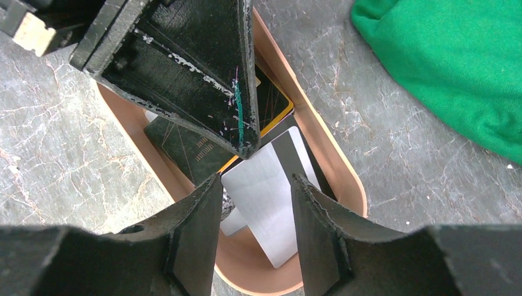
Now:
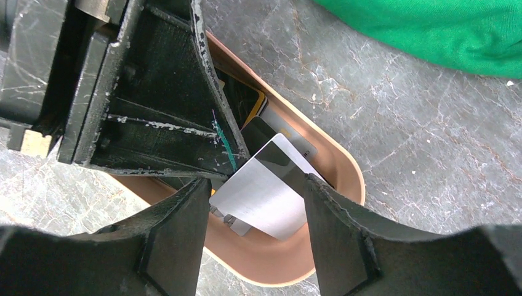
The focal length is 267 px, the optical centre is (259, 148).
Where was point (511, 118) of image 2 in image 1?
[504, 199]
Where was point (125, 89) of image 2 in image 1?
moved
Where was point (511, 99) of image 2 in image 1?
[508, 181]
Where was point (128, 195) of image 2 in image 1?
[129, 162]
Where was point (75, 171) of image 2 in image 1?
[83, 122]
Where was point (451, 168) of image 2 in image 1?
hidden
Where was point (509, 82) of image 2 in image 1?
[510, 166]
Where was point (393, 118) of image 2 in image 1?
[402, 166]
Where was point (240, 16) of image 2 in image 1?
[292, 30]
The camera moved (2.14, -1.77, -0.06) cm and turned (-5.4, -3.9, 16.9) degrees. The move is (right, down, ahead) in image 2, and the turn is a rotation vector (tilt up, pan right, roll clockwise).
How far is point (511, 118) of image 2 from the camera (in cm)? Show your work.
In image 1: (504, 199)
Lens distortion: small
Corrected for the turn = (504, 199) rotated by (5.4, 3.9, -16.9) degrees = (540, 95)
Shift in x = 540 - 511 = 29 px
Pixels from centre = 540 - 259 = 281 px
Depth = (focal length × move right - pixels from centre × move ahead) / shift = (267 × 2.14 - 281 × (-0.06)) / 29 = (571.38 - (-16.86)) / 29 = 588.24 / 29 = 20.3 cm
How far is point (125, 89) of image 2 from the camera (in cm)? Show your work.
In image 1: it moved, so can't triangulate
Estimated depth ≈ 10.1 cm
